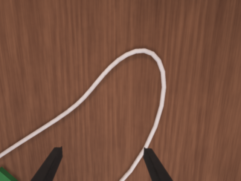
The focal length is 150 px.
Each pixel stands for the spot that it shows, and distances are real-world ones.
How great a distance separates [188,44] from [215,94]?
7.3cm

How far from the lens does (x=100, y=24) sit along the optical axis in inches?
6.63

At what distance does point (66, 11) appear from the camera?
16.2 cm

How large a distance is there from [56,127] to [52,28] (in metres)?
0.122

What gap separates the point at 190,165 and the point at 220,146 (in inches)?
1.88

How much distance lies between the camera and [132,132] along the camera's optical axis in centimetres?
20.0

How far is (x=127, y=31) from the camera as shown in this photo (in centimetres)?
17.3

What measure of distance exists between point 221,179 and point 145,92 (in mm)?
172

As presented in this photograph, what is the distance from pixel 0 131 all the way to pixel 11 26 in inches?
5.24

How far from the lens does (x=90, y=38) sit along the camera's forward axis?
0.559 feet

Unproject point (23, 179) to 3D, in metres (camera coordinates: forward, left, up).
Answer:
(0.201, 0.137, -0.127)

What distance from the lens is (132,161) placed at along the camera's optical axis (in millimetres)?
210

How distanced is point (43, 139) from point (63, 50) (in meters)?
0.119

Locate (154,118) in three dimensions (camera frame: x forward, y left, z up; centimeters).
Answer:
(19.9, -4.3, -3.5)

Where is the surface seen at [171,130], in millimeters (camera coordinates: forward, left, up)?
(205, -66, -52)

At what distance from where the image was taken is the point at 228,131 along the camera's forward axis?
0.212 m

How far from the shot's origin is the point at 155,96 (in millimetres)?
193

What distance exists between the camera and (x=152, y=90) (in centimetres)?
19.1
